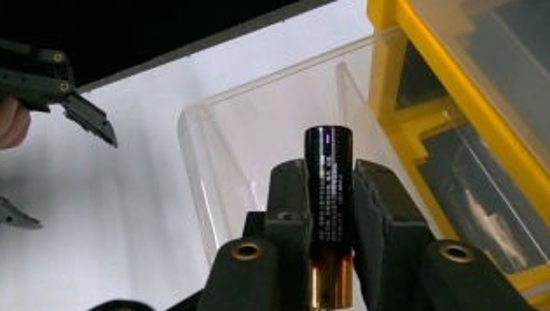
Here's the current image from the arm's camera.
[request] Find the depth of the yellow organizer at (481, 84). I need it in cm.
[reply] 12.8
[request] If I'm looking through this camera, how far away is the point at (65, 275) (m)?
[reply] 0.348
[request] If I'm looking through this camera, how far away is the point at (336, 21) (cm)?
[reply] 46.1
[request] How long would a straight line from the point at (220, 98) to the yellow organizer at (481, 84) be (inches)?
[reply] 4.2
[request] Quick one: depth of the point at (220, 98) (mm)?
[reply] 173
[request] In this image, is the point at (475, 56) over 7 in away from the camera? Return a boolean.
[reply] false
